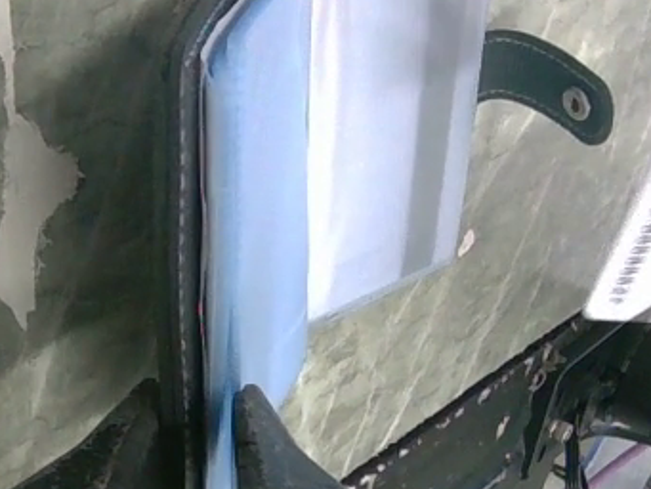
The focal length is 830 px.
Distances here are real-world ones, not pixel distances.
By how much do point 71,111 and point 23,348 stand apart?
46 mm

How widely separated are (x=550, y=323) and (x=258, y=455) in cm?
30.9

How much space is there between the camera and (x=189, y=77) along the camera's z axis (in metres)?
0.118

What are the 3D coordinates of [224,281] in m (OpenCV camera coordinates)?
(-0.017, 0.006, 0.133)

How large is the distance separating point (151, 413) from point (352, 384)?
14.0cm

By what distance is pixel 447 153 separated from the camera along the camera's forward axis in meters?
0.229

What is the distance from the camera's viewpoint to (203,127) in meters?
0.119

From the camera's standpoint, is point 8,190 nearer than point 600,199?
Yes

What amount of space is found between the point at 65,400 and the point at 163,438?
0.042 meters

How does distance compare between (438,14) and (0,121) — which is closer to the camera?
(0,121)

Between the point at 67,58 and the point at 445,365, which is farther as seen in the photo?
the point at 445,365

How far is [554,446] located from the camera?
1.443 ft

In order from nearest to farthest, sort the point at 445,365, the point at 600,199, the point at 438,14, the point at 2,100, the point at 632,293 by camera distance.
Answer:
the point at 2,100 → the point at 632,293 → the point at 438,14 → the point at 445,365 → the point at 600,199

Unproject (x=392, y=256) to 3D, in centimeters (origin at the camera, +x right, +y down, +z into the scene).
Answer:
(1.8, 0.4, 23.0)

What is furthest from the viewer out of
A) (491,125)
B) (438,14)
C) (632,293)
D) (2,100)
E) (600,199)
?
(600,199)

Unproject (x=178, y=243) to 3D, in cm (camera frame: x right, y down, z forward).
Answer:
(-2.2, 0.0, 12.2)

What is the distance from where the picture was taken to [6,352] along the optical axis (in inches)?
5.82

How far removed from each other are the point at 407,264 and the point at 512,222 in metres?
0.091

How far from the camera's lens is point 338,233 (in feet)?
0.693

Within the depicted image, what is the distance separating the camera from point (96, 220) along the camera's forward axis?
155 millimetres

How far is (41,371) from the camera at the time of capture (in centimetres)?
15.6

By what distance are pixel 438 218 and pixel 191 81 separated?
0.131 m

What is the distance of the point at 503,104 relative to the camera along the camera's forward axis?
0.272 meters
